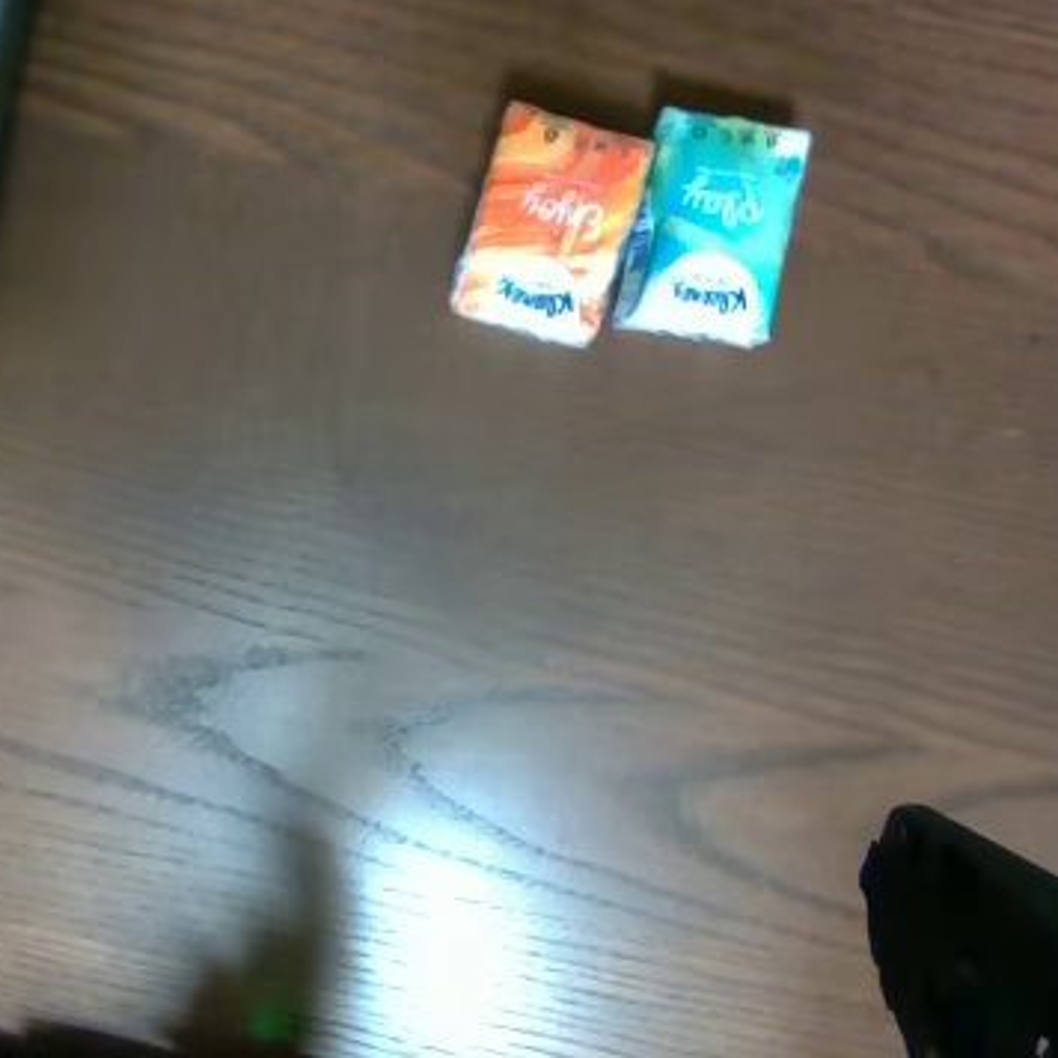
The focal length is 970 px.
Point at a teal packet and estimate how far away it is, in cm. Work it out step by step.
Location: (711, 236)
Edges: (689, 336), (733, 121)
Size in the image = √((733 - 689)² + (336 - 121)²) = 219 px
True size ≈ 7.3 cm
Distance = focal length × true size / size in the image = 970 × 7.3 / 219 = 32.3 cm
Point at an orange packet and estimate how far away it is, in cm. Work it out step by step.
Location: (566, 182)
Edges: (519, 330), (583, 122)
Size in the image = √((583 - 519)² + (330 - 122)²) = 218 px
True size ≈ 7.3 cm
Distance = focal length × true size / size in the image = 970 × 7.3 / 218 = 32.5 cm
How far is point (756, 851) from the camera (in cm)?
39.0
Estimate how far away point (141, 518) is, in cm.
38.5
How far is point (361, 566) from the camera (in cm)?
38.3
